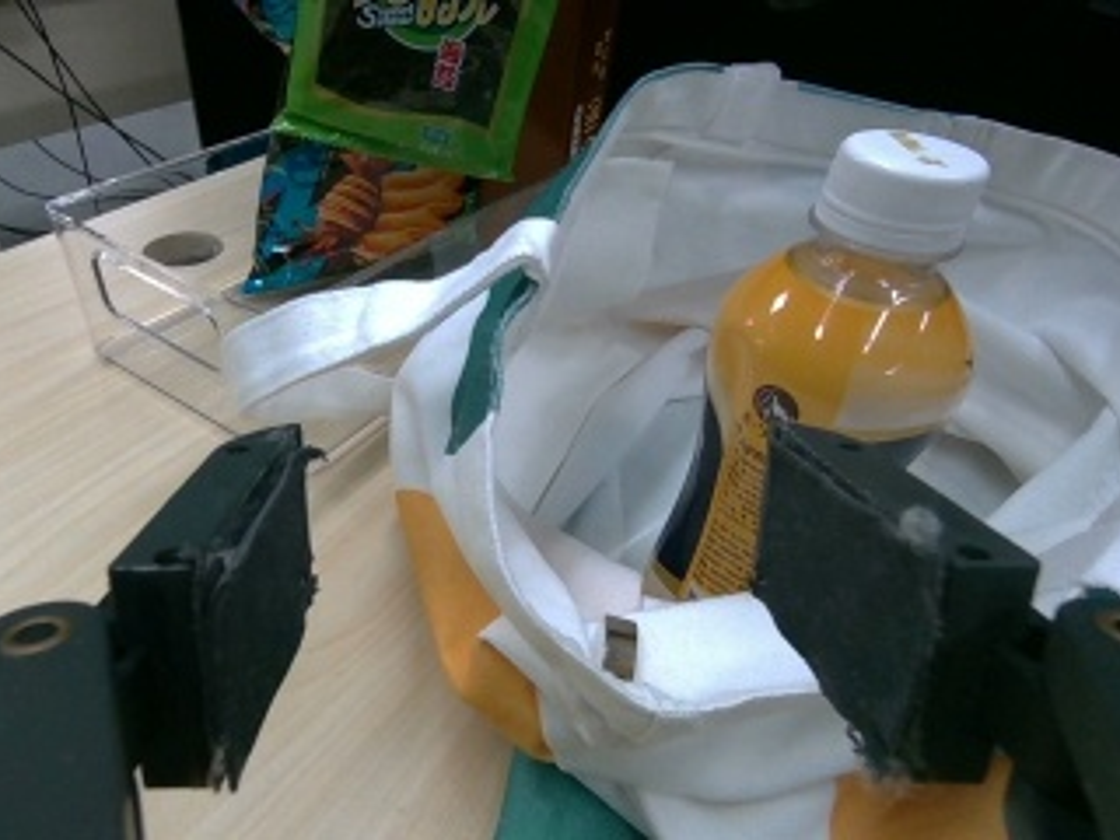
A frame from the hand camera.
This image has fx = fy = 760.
Am I right that the white cap is wider than 0.01 m? Yes.
So how far away from us is the bottle in this picture? Tell me briefly. The depth is 0.17 m.
Which object, the white cap or the white tote bag, has more distance to the camera? Tell me briefly. The white tote bag, by depth.
Next, the distance between the bottle at x=838, y=348 and the green packet at x=411, y=68. Tell me briefly. Around 0.23 m.
distance from camera to the green packet? Tell me briefly. Close to 0.32 m.
